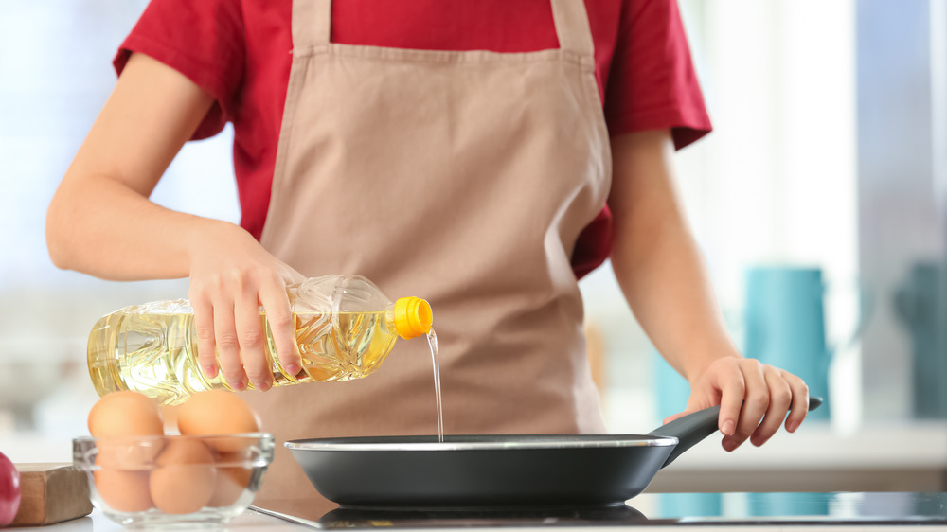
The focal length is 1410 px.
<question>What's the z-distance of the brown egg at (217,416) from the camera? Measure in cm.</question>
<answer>Approx. 90.7 centimeters</answer>
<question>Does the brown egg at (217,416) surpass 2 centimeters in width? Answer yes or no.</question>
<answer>Yes</answer>
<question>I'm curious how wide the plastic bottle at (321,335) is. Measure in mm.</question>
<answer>Approx. 62 millimeters</answer>
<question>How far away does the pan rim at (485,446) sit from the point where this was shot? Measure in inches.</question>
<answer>Approx. 34.0 inches</answer>
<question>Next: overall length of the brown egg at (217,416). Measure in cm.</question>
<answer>Approx. 5.3 centimeters</answer>
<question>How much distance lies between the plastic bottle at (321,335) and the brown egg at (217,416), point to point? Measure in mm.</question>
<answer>Approx. 237 millimeters</answer>
